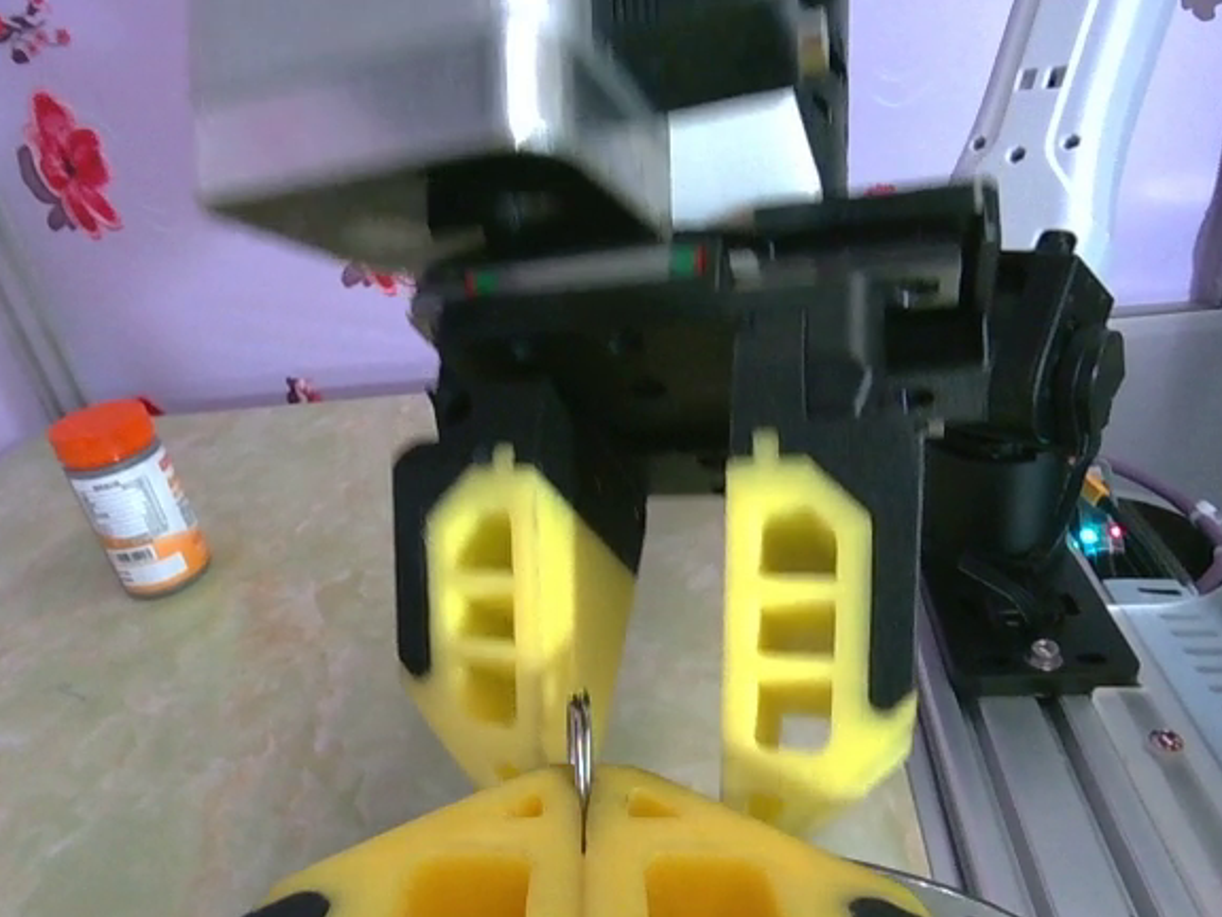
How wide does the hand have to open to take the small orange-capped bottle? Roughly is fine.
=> Close to 2 inches.
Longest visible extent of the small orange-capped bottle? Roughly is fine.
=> Maybe 5 inches.
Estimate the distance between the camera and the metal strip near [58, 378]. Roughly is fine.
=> About 32 inches.
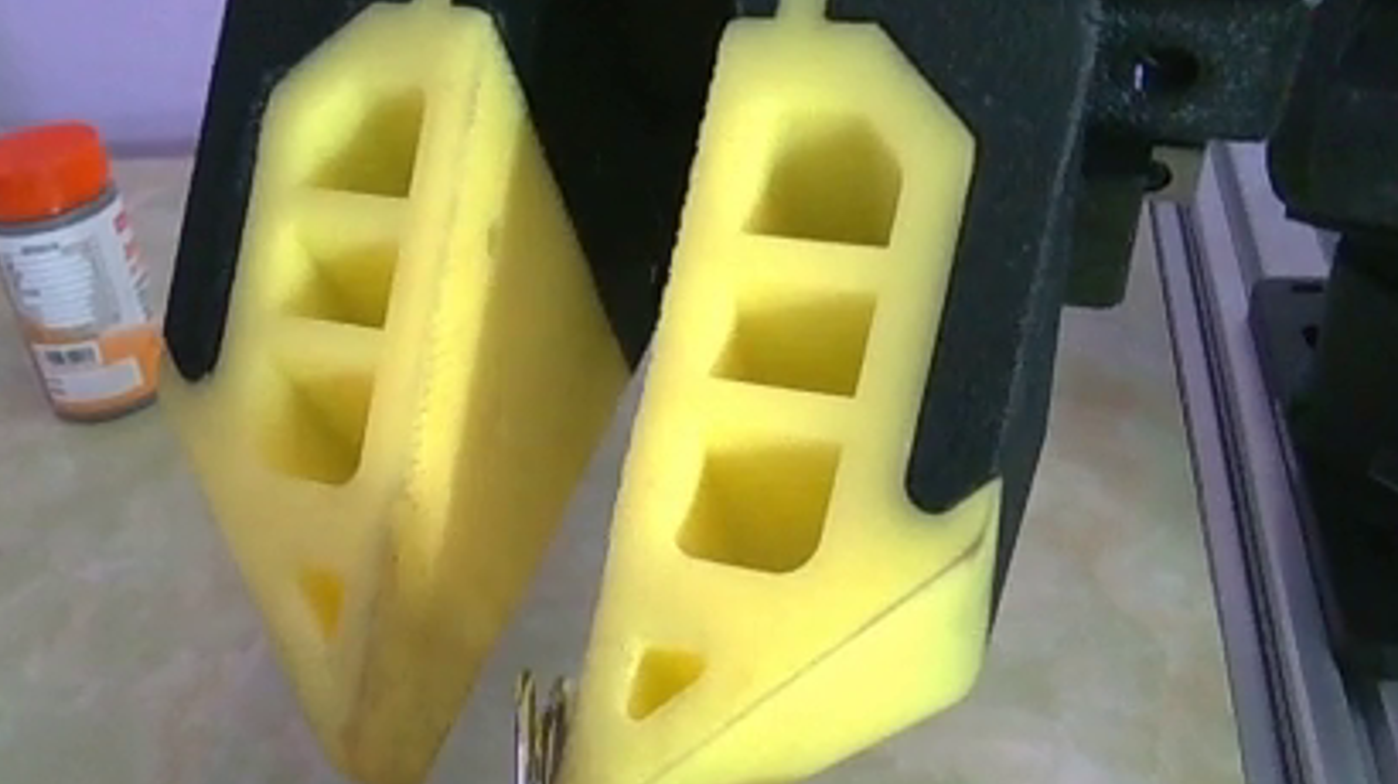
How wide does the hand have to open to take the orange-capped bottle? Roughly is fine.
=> Close to 2 inches.
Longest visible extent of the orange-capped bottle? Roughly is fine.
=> Maybe 5 inches.
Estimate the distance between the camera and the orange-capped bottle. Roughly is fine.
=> About 19 inches.
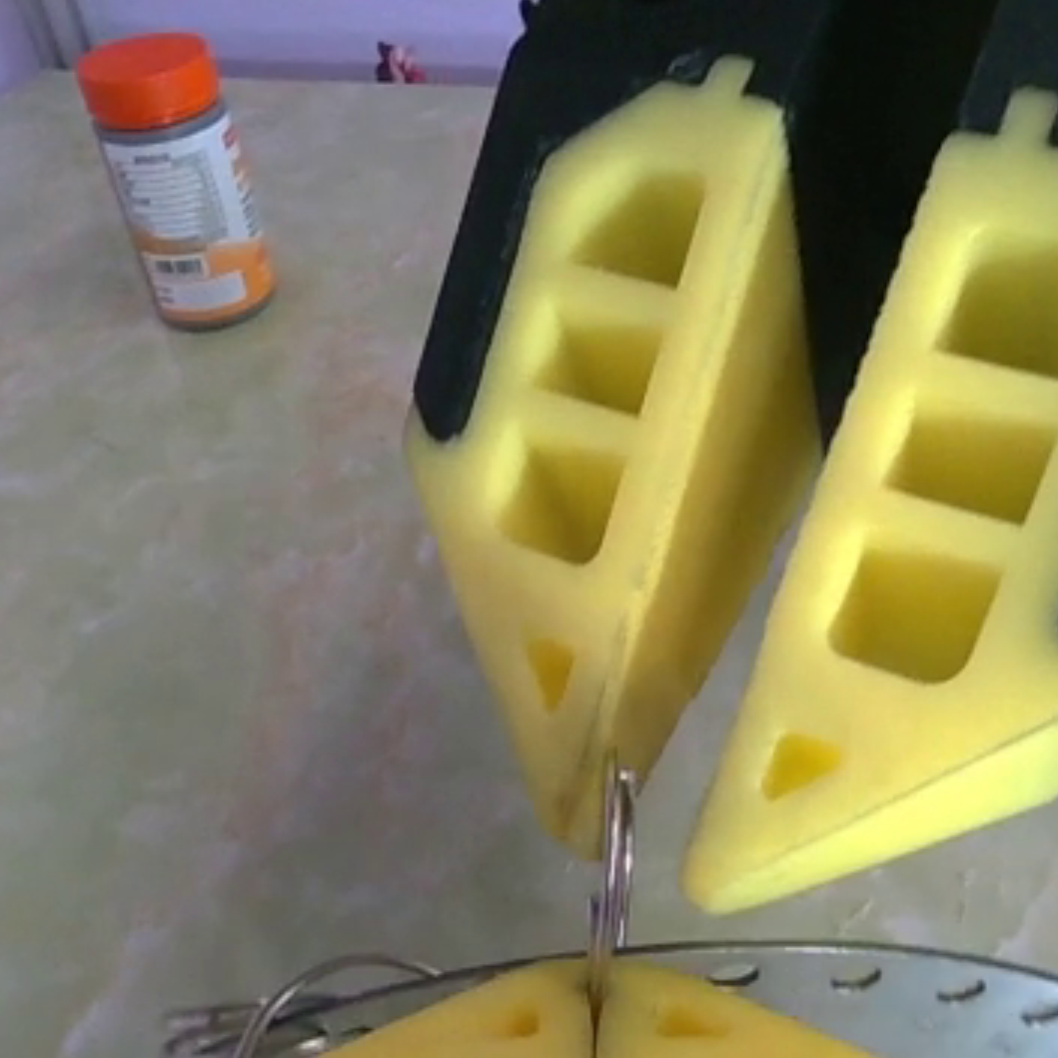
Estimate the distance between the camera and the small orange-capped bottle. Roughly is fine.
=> About 17 inches.
